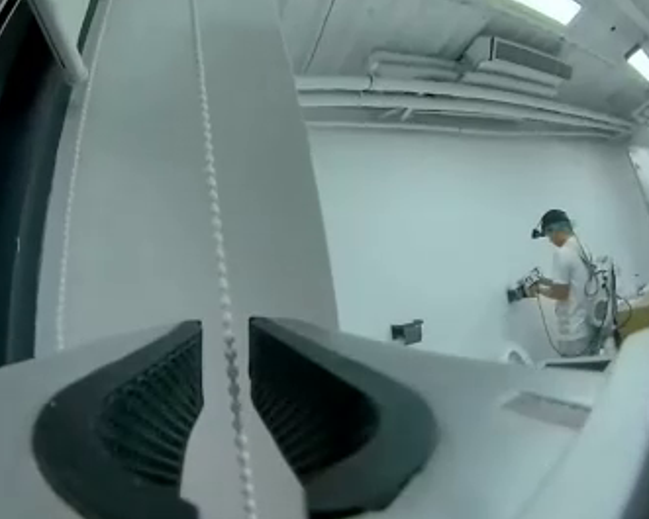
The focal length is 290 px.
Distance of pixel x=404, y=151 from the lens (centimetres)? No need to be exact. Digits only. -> 220
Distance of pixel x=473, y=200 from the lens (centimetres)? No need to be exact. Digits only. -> 235
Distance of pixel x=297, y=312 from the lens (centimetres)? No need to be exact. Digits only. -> 22
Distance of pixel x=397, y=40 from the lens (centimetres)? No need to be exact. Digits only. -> 169
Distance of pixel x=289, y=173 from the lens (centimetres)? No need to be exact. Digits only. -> 24
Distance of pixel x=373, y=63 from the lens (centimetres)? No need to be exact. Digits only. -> 162
